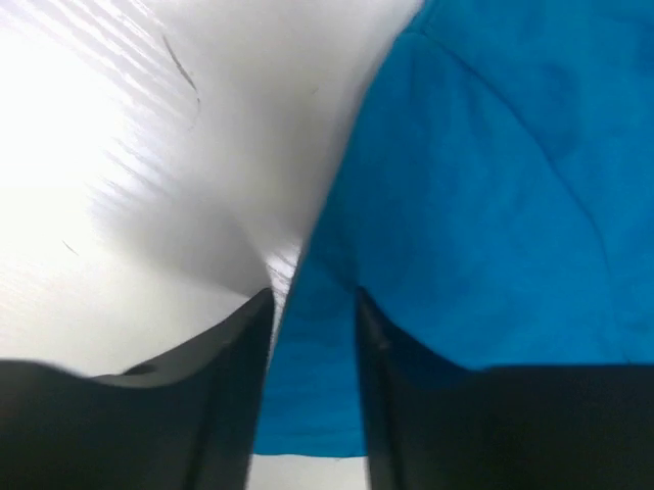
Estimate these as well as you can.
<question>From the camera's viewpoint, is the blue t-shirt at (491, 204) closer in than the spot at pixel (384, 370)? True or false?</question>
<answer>false</answer>
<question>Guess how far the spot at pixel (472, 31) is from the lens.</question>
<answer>11.5 centimetres</answer>
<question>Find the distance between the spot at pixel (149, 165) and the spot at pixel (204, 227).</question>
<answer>2.5 centimetres</answer>
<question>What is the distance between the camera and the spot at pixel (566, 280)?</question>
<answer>16.9 centimetres</answer>
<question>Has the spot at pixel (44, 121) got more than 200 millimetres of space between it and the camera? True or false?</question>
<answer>false</answer>
